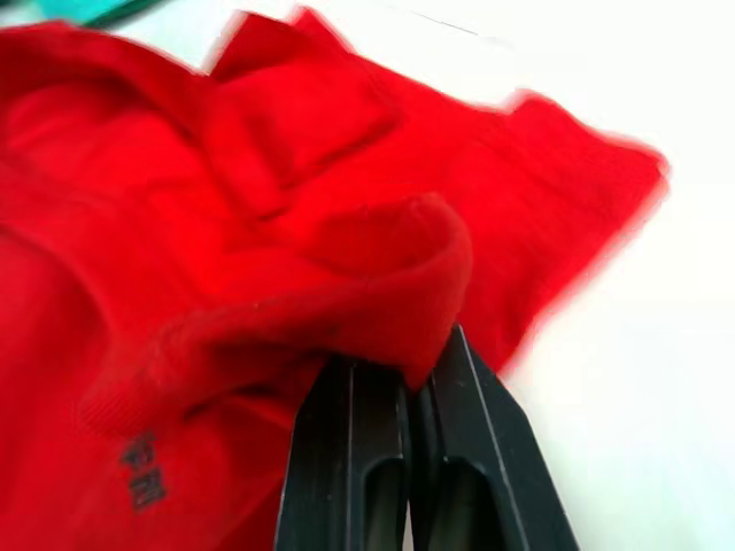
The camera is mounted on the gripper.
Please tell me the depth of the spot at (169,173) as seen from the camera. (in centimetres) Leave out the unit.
15.5
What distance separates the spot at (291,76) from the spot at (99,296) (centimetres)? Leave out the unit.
11.0
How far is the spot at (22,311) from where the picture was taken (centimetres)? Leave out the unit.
13.2
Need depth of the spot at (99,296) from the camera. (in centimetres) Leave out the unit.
12.3
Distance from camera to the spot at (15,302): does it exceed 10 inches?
no
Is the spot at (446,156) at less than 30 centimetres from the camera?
yes
